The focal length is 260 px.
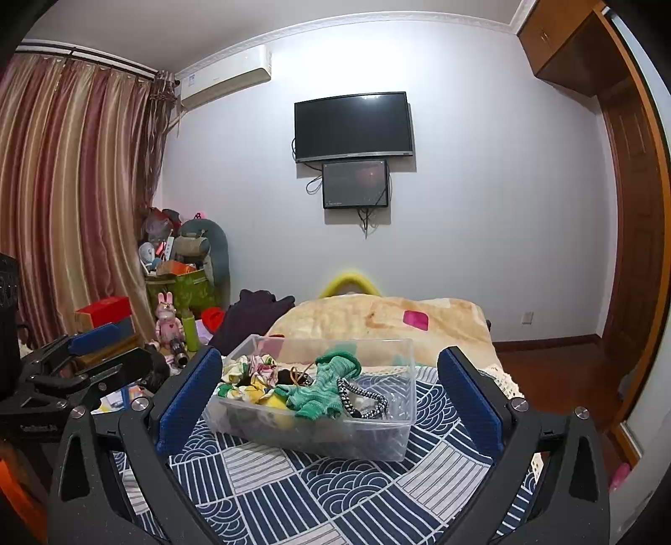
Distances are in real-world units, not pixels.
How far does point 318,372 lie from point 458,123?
1.70 m

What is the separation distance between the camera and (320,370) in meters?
0.26

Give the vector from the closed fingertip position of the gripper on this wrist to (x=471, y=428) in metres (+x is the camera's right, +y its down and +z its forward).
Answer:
(0.054, 0.021, -0.054)

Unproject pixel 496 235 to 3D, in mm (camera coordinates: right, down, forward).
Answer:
(1062, -270, 1374)

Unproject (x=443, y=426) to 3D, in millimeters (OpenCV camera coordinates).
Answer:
(136, 173, 247)

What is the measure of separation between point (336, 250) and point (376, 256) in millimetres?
256

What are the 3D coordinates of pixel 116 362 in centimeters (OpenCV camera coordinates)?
(-12.4, 4.9, 10.9)

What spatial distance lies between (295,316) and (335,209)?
3.080ft

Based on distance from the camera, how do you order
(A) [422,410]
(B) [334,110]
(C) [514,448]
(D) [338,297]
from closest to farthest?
1. (C) [514,448]
2. (A) [422,410]
3. (D) [338,297]
4. (B) [334,110]

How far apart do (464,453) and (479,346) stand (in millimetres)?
567

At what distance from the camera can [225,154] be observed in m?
1.71

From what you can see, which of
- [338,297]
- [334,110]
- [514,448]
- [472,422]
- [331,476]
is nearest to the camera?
[514,448]

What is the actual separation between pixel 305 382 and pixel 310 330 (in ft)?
1.59

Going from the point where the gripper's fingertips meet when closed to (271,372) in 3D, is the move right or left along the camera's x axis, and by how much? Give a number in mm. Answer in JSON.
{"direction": "left", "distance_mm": 64}

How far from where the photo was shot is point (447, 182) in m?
1.39

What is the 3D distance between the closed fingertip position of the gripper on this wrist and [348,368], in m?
0.17

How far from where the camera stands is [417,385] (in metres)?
0.34

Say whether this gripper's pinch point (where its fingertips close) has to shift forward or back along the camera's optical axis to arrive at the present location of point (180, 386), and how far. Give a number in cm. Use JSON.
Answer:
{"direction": "back", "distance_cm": 5.3}

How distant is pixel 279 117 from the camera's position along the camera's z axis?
1548mm

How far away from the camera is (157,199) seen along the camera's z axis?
74.58 inches

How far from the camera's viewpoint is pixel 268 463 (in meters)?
0.24

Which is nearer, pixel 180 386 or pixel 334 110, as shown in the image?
pixel 180 386

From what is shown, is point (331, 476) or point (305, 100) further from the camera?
point (305, 100)

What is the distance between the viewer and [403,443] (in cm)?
21.1

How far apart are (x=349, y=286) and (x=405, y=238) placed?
468mm

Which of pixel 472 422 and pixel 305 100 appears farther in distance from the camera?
pixel 305 100

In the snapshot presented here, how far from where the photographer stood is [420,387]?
1.109 ft
